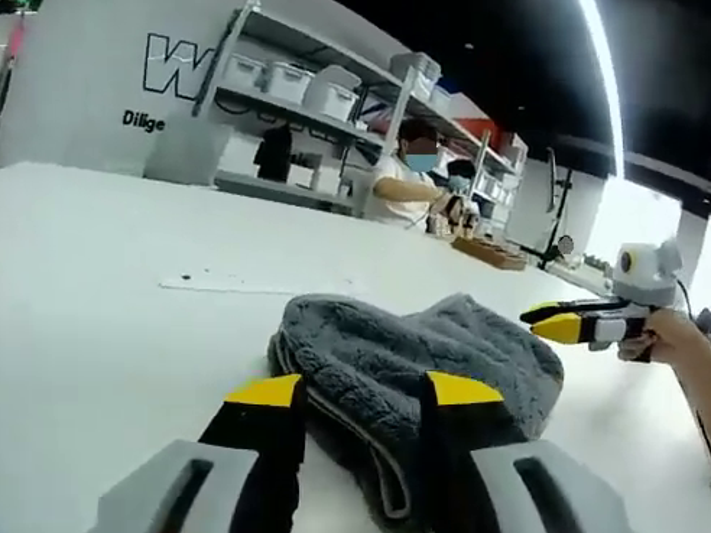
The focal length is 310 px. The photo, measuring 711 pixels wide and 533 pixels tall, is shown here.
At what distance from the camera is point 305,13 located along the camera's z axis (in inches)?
80.20

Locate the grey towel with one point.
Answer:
(421, 358)

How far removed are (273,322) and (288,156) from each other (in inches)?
87.86

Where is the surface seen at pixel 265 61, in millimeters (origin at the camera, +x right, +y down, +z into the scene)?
(-751, -1648, 2008)

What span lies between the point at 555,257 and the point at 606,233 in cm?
145.3

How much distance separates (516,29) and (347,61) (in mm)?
1770

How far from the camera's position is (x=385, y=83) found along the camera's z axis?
2.285 metres

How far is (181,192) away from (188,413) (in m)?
0.656

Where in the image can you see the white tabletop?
[52,286]

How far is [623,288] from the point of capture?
0.242 m

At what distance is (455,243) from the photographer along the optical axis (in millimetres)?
1240

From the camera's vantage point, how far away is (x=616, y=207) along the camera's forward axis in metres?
4.084

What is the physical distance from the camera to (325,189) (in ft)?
8.308

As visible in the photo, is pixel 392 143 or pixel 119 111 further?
pixel 392 143

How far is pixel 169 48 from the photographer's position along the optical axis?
5.014ft

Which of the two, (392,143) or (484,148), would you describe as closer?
(392,143)

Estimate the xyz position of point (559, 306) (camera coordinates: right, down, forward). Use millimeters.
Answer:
(217, 47, 273)

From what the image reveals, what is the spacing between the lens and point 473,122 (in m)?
4.033

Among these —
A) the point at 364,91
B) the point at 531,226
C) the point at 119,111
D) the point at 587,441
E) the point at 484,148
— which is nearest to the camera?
the point at 587,441
